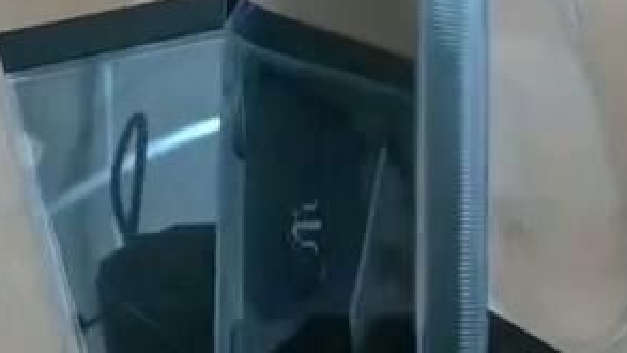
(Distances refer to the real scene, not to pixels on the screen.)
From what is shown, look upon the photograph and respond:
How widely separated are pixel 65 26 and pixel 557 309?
18.4 centimetres

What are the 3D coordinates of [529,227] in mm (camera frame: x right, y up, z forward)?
(75, -18, 235)

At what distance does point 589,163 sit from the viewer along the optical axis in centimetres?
24.3

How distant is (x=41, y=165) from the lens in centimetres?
20.9

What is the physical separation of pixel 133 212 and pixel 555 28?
160 mm

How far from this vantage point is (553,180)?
9.42 inches

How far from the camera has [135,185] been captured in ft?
0.69

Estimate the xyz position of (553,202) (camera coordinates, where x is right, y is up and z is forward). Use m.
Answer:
(0.084, -0.009, 0.238)

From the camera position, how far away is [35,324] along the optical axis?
20.3 centimetres

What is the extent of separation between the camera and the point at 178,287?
8.09 inches

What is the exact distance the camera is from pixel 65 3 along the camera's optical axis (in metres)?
0.22

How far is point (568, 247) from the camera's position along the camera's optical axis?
0.24 meters

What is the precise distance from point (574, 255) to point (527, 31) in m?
0.08

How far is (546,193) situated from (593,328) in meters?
0.05

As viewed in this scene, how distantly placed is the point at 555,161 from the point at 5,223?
180mm

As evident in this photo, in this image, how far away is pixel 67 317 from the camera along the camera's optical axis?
0.20 meters

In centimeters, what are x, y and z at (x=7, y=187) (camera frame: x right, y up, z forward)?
(-9.0, -0.3, 20.7)
